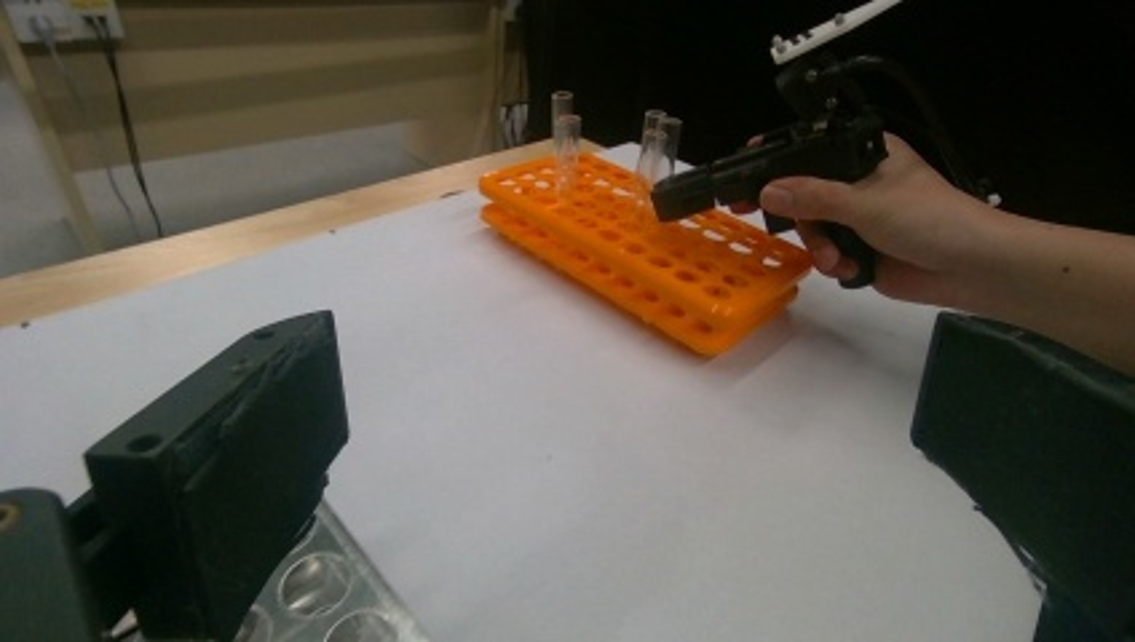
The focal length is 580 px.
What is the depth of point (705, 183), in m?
0.368
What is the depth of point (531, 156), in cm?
69.4
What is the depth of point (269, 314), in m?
0.377
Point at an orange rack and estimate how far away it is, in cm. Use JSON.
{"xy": [702, 274], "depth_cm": 37.9}
